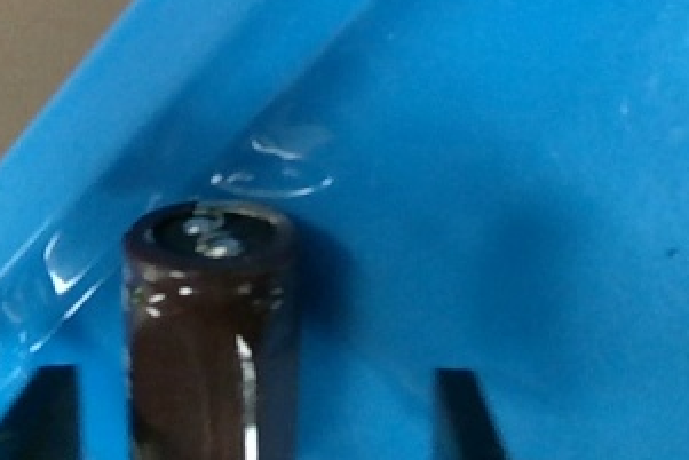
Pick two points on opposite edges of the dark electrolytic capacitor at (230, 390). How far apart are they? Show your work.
Physical size ~ 2.6 cm
Endpoints: (129, 394), (296, 389)
Apparent size = sqrt((296 - 129)**2 + (394 - 389)**2) = 167 px
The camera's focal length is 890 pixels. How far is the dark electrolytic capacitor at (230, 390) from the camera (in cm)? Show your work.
Depth = focal length * physical size / apparent size = 890 * 2.6 / 167 = 13.9 cm
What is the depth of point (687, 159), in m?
0.14
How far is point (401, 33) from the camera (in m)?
0.14
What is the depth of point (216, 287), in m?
0.13
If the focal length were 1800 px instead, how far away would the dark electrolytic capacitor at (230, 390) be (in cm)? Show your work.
Depth = focal length * physical size / apparent size = 1800 * 2.6 / 167 = 28.0 cm
